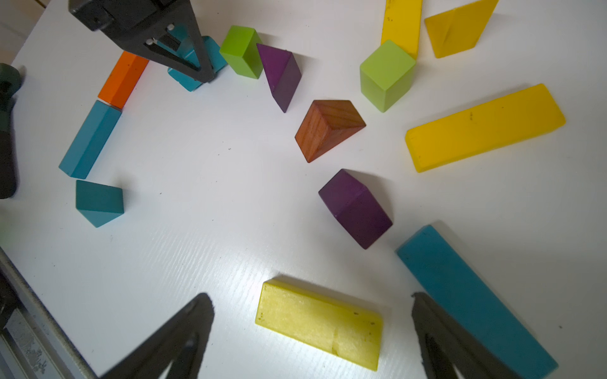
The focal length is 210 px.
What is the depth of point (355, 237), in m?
0.156
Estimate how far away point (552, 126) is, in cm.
13.7
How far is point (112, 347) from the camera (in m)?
0.200
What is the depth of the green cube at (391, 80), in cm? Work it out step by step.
Real size ≈ 4.0 cm
Endpoints: (369, 56), (404, 93)
Size in the image = √((404 − 369)² + (93 − 56)²) = 51 px
Distance = focal length × real size ÷ size in the image = 210 × 4.0 ÷ 51 = 16.5 cm
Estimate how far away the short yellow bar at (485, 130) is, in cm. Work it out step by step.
Real size ≈ 3.0 cm
Endpoints: (477, 106), (492, 149)
Size in the image = √((492 − 477)² + (149 − 106)²) = 46 px
Distance = focal length × real size ÷ size in the image = 210 × 3.0 ÷ 46 = 13.7 cm
